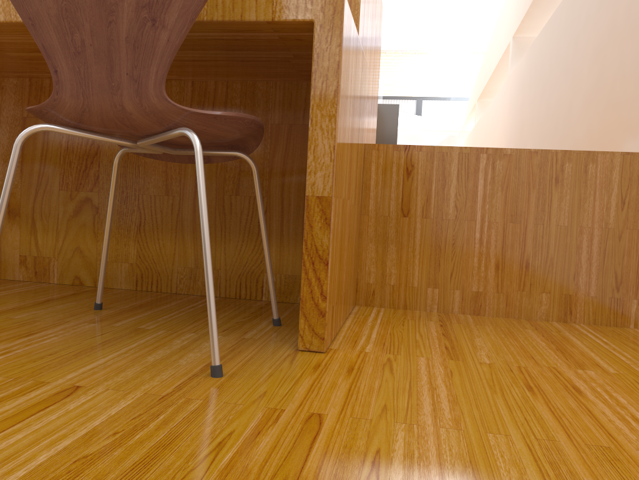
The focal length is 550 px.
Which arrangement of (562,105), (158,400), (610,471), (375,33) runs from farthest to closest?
(562,105)
(375,33)
(158,400)
(610,471)

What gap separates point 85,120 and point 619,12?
161 centimetres

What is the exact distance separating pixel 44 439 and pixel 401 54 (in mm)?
8588

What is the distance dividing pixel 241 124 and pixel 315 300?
32 centimetres

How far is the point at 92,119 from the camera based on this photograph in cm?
87

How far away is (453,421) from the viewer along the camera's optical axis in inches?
26.3

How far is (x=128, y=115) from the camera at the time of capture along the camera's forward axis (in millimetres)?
849

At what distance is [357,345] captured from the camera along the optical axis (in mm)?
1017

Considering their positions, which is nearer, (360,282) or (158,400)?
(158,400)

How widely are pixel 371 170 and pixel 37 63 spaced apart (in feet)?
2.79

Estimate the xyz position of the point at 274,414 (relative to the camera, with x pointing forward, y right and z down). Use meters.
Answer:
(0.66, -0.05, 0.21)

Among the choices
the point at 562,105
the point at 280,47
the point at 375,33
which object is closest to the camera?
the point at 280,47

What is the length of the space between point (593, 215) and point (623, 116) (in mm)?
475

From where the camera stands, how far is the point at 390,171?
1398mm

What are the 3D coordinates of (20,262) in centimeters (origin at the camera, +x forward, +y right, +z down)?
(154, -84, 6)

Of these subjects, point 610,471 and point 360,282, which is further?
point 360,282

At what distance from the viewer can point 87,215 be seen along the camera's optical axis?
59.1 inches

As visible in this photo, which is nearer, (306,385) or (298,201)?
(306,385)

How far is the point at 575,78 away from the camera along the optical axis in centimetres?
215

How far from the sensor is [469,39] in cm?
827

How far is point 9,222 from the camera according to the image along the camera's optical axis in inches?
60.8

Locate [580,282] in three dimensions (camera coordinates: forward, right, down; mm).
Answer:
(1335, 628, 103)

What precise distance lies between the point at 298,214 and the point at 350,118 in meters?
0.38
